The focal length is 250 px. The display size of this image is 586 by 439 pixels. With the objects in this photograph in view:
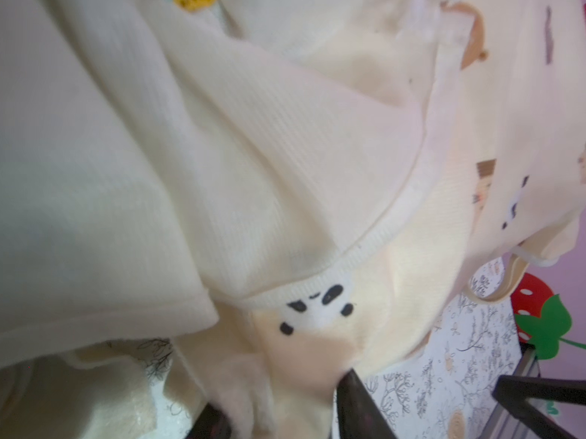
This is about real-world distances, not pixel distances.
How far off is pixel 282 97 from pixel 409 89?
38 mm

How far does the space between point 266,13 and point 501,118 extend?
0.10 metres

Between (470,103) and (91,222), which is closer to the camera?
(91,222)

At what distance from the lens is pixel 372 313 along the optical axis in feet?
0.27

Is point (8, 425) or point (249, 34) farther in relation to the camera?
point (8, 425)

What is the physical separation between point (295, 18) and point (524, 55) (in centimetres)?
10.5

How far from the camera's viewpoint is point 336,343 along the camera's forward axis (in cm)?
8.4

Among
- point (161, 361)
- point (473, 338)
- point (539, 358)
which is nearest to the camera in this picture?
point (161, 361)

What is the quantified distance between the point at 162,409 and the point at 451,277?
146mm

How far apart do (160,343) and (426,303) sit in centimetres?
12.5

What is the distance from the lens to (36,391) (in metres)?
0.10

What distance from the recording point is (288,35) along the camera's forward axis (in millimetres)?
64

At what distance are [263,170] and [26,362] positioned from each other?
116 mm

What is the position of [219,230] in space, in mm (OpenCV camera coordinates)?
(-18, 3, 62)

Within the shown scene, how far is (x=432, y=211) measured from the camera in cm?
8.8

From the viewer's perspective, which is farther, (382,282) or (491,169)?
(491,169)

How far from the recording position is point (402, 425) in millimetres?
217

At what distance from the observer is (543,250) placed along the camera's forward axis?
188 millimetres

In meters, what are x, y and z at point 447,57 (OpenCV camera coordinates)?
(0.047, -0.046, 0.077)

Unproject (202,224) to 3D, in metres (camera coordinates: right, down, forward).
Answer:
(-0.022, 0.001, 0.061)

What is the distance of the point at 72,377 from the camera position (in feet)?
0.34

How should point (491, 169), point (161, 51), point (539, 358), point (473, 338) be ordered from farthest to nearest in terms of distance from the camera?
point (539, 358) > point (473, 338) > point (491, 169) > point (161, 51)

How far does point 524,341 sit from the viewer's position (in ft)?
1.43
